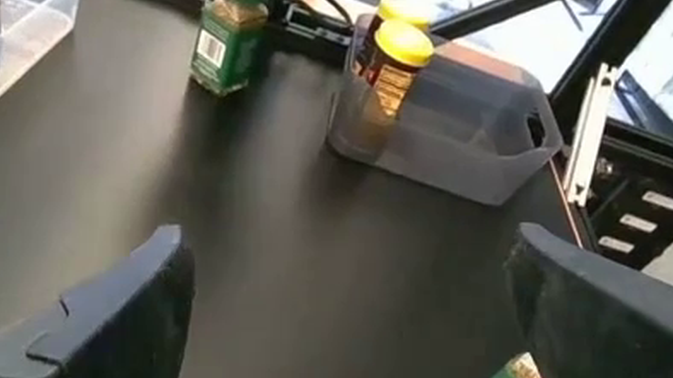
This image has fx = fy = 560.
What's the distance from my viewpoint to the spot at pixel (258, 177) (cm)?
44.6

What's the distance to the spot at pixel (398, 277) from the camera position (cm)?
42.4

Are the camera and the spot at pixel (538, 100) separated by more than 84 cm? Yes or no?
no

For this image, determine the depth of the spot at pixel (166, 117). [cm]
45.7

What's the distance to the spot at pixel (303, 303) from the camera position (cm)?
37.5

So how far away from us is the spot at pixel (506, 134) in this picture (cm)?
57.9

